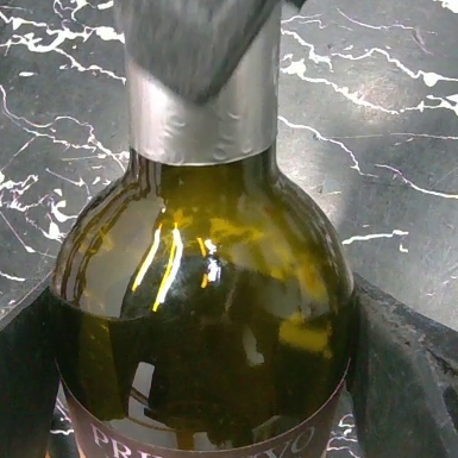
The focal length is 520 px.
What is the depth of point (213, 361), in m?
0.095
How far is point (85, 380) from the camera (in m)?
0.106
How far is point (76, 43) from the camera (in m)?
0.328
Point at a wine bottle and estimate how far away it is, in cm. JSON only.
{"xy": [205, 283], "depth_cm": 9.5}
